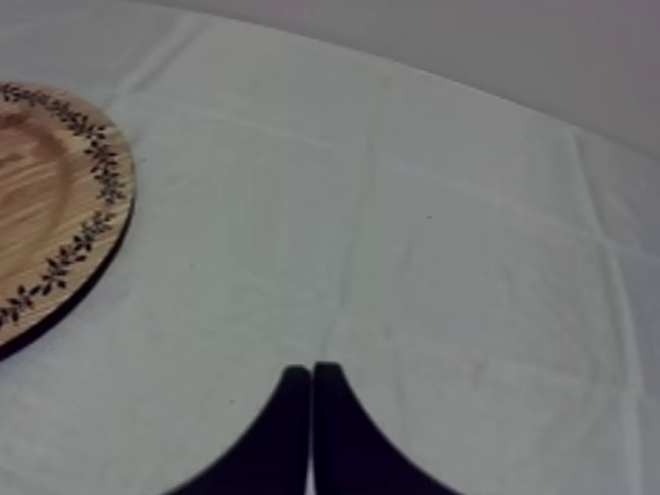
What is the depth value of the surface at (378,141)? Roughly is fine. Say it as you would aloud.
Four hundred eighty-five millimetres.

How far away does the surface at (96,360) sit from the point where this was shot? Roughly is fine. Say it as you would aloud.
Two hundred seventy-eight millimetres.

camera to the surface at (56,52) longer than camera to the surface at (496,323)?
Yes.

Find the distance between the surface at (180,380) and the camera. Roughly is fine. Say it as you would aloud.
Two hundred eighty-three millimetres.

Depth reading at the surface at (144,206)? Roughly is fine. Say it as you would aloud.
Three hundred sixty-nine millimetres.

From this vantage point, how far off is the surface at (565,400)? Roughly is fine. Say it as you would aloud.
Three hundred twenty-nine millimetres.

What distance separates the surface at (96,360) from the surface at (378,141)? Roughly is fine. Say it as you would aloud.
Three hundred nine millimetres.

